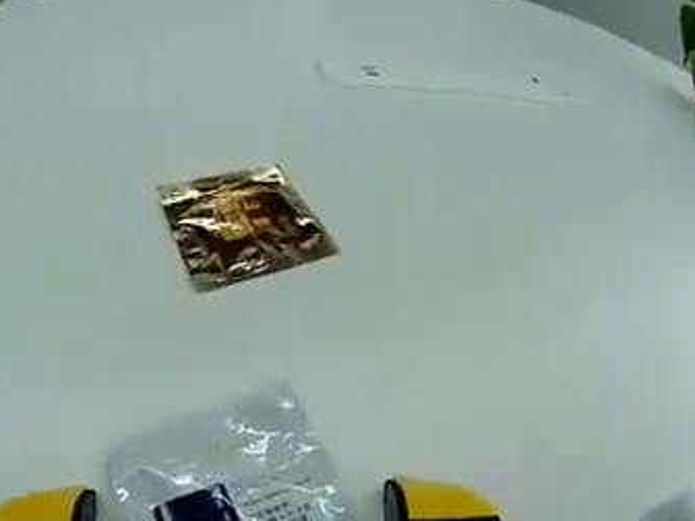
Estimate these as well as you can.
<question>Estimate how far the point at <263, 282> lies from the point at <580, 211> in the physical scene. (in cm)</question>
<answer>20.8cm</answer>
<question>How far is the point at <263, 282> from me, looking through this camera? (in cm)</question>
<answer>17.2cm</answer>
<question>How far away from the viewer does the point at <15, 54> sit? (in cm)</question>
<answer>32.6cm</answer>
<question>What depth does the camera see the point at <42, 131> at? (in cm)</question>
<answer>22.6cm</answer>
